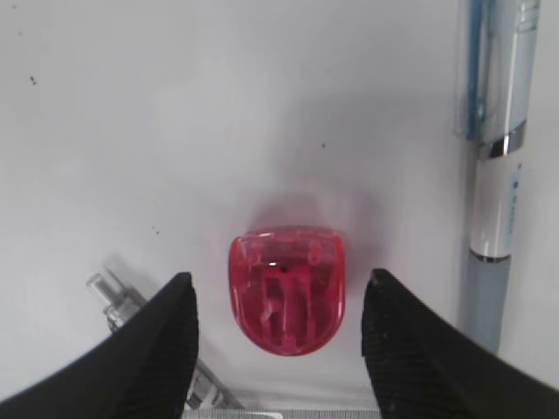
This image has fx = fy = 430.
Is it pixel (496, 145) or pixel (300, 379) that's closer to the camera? pixel (496, 145)
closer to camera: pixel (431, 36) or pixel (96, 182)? pixel (431, 36)
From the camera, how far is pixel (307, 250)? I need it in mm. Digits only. 131
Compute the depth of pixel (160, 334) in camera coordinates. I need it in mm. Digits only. 85
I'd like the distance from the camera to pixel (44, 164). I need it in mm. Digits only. 142
